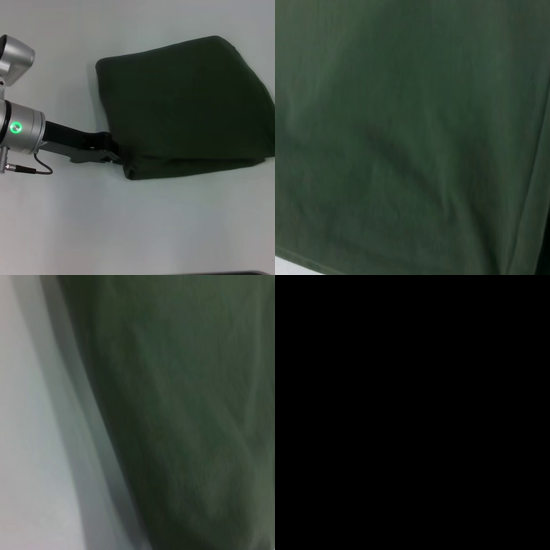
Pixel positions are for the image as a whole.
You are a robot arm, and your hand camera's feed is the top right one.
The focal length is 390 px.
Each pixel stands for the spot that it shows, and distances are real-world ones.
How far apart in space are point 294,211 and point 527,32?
0.583 feet

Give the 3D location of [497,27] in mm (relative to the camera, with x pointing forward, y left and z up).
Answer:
(218, -47, 60)

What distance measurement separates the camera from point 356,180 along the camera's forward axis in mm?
239

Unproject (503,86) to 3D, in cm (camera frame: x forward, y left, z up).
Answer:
(21.3, -4.9, 2.8)

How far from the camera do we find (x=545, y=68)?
20.8 cm

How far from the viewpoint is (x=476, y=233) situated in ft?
0.670

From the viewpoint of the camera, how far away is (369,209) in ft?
0.784

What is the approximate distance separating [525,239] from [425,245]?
5.6cm

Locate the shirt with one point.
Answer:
(391,131)

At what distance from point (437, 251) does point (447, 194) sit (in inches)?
1.25

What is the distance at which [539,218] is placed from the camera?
0.639 feet

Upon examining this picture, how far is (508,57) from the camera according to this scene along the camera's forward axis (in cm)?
21.4

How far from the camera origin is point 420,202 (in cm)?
22.8

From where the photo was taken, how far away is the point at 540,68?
0.208 metres

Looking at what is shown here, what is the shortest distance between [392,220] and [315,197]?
0.054 metres

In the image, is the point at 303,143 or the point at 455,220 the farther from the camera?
the point at 303,143

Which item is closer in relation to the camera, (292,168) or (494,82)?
(494,82)
